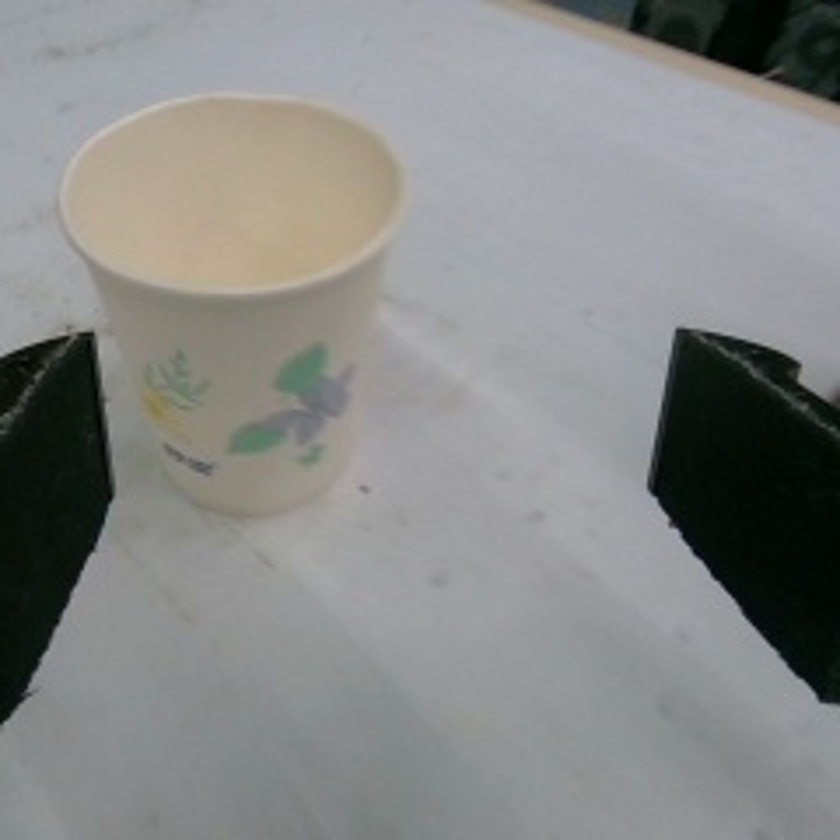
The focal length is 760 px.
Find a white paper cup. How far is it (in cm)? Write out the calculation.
Location: (232, 197)
Edges: (191, 99), (344, 463)
Span in the image = √((344 - 191)² + (463 - 99)²) = 395 px
True span ≈ 9.4 cm
Distance = focal length × true span / span in the image = 760 × 9.4 / 395 = 18.1 cm
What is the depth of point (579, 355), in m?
0.23
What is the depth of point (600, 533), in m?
0.19
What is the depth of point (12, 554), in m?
0.08
